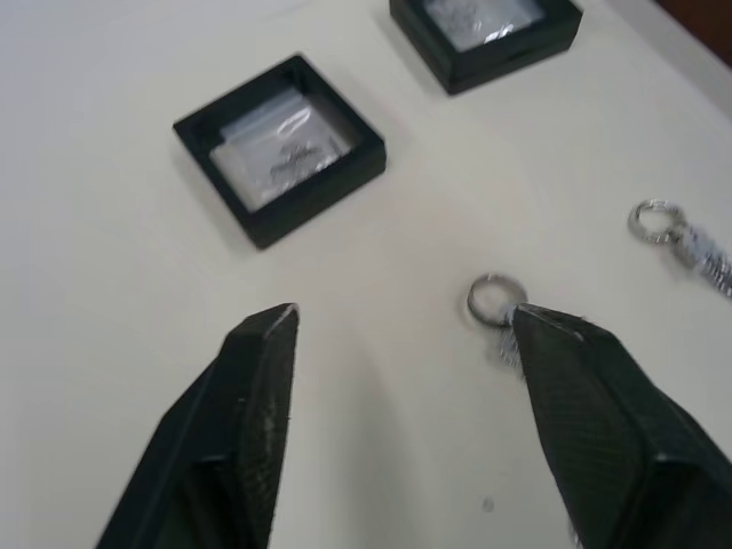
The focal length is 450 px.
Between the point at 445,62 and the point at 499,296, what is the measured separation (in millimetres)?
112

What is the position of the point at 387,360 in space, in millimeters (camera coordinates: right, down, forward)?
(7, 33, 170)

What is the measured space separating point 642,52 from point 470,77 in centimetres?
8.8

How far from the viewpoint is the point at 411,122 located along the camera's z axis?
0.22 meters

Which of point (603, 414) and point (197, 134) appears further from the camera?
point (197, 134)

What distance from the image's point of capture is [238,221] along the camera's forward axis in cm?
18.0

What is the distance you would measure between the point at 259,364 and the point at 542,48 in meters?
0.22

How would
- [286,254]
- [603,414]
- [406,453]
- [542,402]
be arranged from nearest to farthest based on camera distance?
[603,414] → [542,402] → [406,453] → [286,254]

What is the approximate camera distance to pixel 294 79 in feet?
0.70

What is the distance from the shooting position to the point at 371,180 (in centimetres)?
20.4

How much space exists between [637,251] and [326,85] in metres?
0.15

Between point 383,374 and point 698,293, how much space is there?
0.12m

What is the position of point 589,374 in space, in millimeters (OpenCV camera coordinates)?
(33, 15, 68)

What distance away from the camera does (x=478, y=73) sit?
21.4 cm

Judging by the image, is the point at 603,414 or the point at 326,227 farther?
the point at 326,227

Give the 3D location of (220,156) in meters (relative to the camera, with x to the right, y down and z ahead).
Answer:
(-0.068, -0.054, 0.210)

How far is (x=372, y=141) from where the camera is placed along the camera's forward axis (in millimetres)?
190

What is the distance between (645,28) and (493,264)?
6.11 inches

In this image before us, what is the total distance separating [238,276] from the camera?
193 mm

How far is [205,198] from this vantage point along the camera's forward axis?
211mm

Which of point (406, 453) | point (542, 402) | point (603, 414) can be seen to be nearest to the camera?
point (603, 414)

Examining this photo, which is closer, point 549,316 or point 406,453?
point 549,316

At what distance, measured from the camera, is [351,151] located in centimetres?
18.9
